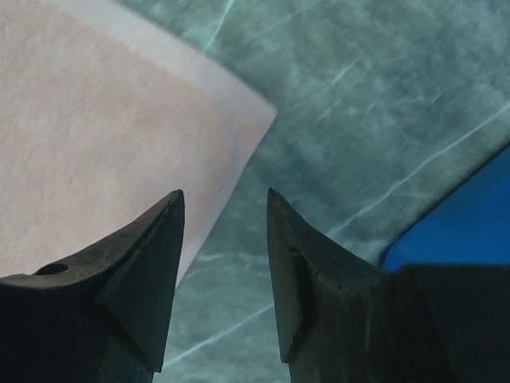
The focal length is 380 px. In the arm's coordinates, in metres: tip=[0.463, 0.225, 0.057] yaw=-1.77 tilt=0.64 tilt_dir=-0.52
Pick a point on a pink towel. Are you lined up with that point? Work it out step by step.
Pink towel: at (67, 111)
Where the gripper would land if it went straight down: (209, 168)
Error right in the image ≈ -0.062 m
Error up in the image ≈ 0.031 m
Image right, in the arm's axes = (cos(yaw), sin(yaw)) = (cos(-1.77), sin(-1.77)) = (-0.198, -0.980)
Image up, in the arm's axes = (-sin(yaw), cos(yaw)) = (0.980, -0.198)
Move = error right × image right + error up × image up = -0.062 × (-0.198, -0.980) + 0.031 × (0.980, -0.198) = (0.043, 0.055) m
Goal = tip + move = (0.463, 0.225) + (0.043, 0.055) = (0.506, 0.280) m
Length of the move = √(0.043² + 0.055²) = 0.070 m
Lined up (within 0.02 m)? 0.070 ≥ 0.02, so no
